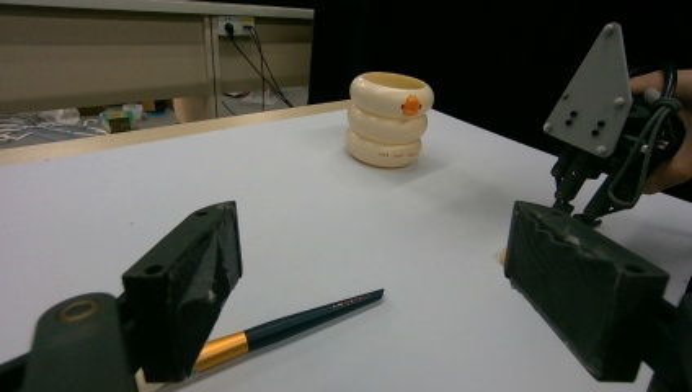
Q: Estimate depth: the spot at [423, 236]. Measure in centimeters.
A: Roughly 33.9 centimeters.
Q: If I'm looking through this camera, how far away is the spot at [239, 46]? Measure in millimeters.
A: About 1643 millimeters from the camera.
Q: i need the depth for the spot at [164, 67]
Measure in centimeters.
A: Roughly 155.8 centimeters.
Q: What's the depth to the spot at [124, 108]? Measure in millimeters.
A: Its depth is about 2138 millimeters.
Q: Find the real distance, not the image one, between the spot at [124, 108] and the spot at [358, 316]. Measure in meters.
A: They're about 2.405 meters apart.
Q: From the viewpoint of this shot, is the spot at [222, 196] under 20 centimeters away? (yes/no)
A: no
